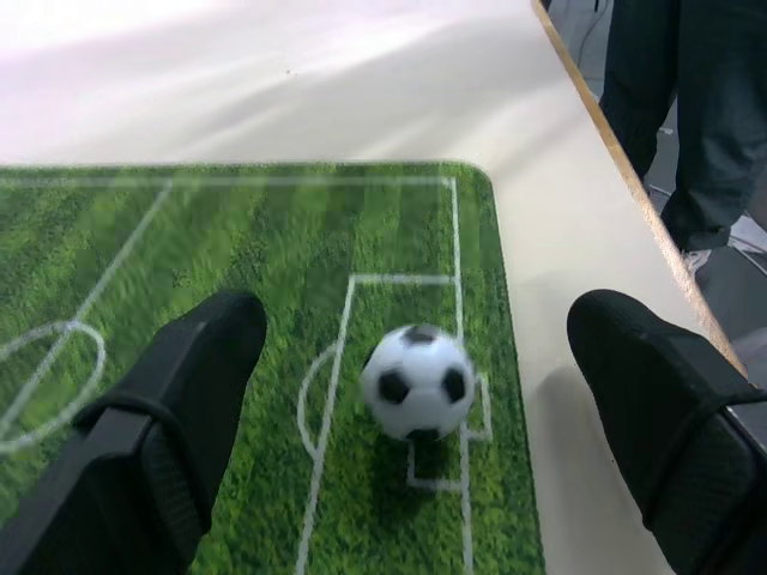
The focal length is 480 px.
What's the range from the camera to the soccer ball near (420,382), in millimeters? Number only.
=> 85
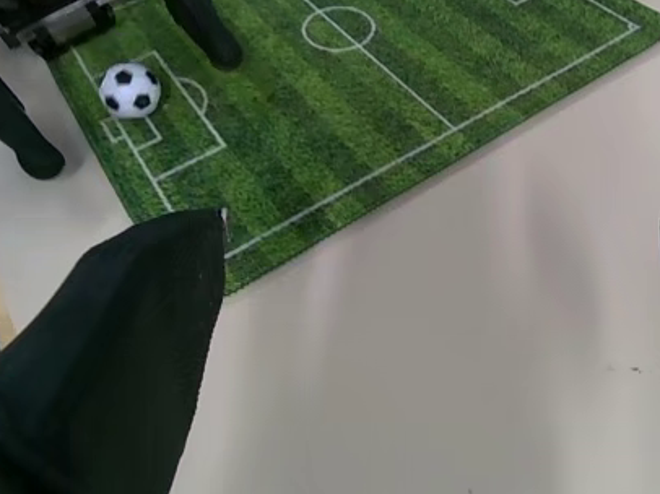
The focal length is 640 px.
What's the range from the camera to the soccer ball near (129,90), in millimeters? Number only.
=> 256
